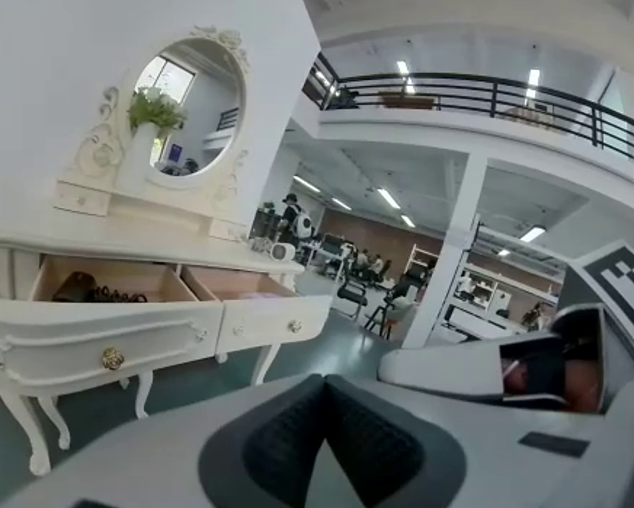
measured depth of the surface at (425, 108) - 2625 millimeters.
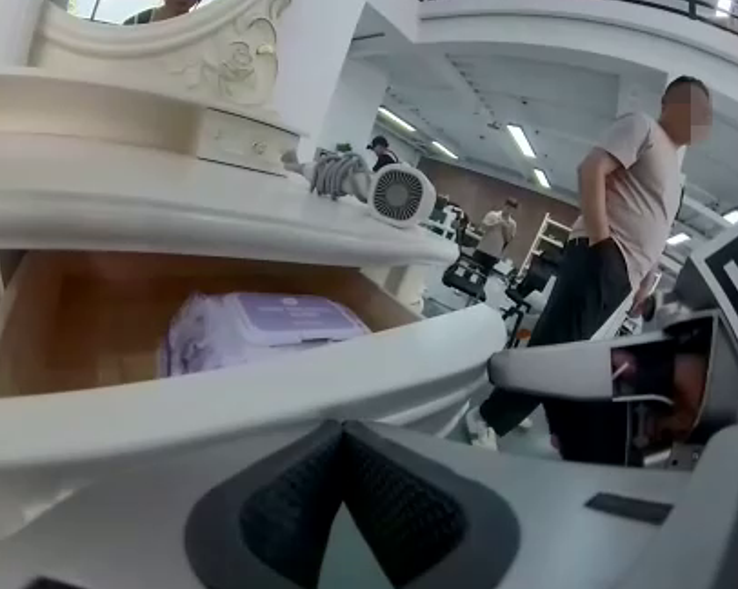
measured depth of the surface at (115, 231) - 104 millimeters.
